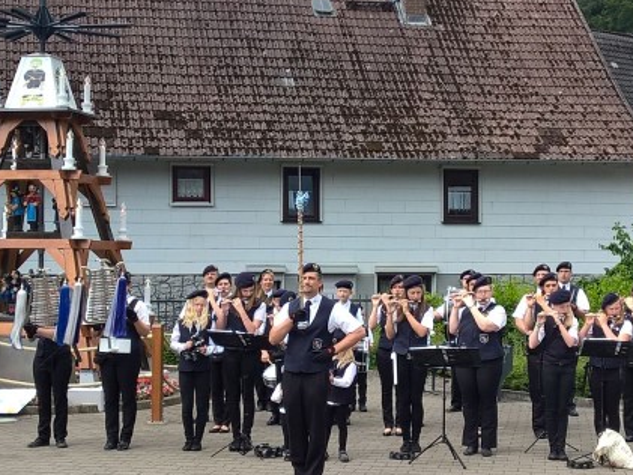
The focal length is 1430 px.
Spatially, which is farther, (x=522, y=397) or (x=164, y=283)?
(x=164, y=283)

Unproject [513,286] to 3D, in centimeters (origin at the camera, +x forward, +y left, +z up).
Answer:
(2584, -357, -89)

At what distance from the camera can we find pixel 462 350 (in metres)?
15.0

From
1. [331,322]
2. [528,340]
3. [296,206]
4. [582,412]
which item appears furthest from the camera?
[296,206]

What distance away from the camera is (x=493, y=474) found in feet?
47.0

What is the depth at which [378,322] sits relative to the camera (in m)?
16.8

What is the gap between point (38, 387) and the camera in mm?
16835

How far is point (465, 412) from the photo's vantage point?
15.9m

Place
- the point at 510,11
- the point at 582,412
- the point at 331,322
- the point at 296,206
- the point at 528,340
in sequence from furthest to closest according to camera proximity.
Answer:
the point at 510,11 → the point at 296,206 → the point at 582,412 → the point at 528,340 → the point at 331,322

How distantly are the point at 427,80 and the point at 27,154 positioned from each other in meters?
14.4

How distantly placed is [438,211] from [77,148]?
12.9 meters

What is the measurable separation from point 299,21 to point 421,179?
519 cm

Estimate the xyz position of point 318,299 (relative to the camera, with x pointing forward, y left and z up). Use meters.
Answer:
(13.21, -0.01, -0.58)

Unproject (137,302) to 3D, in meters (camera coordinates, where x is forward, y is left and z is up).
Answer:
(16.40, 2.04, -0.75)

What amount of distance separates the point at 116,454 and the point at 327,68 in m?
19.4

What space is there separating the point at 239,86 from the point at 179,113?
5.73ft

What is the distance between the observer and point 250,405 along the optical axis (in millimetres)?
16430

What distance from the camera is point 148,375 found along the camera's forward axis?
22.0 m

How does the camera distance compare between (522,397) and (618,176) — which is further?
(618,176)

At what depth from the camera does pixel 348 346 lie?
42.8ft

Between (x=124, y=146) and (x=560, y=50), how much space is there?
1165 centimetres

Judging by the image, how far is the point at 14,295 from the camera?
21781 millimetres

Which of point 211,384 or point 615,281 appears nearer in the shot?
point 211,384
